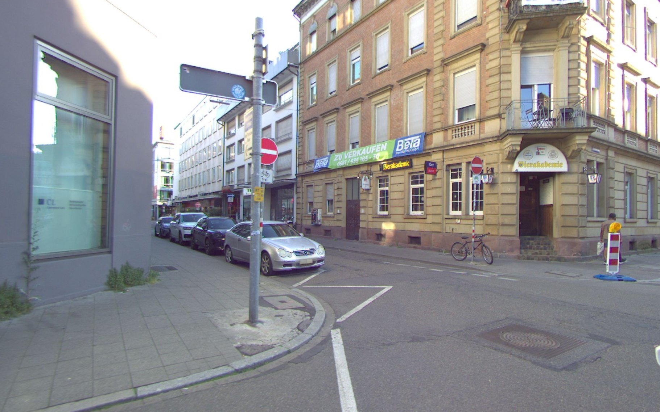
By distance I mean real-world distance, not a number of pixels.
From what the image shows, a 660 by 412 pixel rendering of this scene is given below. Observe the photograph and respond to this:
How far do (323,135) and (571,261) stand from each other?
16029mm

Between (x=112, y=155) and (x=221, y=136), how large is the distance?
1508 inches

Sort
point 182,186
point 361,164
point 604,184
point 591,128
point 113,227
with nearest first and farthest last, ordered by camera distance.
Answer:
point 113,227 < point 591,128 < point 604,184 < point 361,164 < point 182,186

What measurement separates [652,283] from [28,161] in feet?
42.7

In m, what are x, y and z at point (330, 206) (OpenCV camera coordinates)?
(0.03, 0.01, 23.95)

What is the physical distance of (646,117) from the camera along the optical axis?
18.4m

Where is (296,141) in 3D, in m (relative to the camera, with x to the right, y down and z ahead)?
(-2.53, -4.70, 27.16)

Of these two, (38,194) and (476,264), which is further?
(476,264)

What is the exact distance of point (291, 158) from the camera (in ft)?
91.6

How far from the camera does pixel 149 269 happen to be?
25.9ft

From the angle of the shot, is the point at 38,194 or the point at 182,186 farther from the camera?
the point at 182,186

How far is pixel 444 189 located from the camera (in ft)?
51.8

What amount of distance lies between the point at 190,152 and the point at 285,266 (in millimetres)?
51839

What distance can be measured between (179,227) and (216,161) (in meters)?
27.5

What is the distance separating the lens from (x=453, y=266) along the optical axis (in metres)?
11.5

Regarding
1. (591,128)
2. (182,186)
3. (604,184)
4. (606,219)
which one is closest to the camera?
(606,219)

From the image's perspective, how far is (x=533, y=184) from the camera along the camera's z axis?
49.1 feet

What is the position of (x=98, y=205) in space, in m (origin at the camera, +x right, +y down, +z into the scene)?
(-4.35, -0.01, 6.69)

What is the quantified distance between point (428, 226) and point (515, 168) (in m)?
4.47

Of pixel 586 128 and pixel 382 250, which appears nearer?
pixel 586 128

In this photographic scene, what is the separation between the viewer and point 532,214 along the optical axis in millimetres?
14938

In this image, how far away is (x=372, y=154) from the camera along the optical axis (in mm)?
19322

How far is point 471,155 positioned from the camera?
40.6 feet
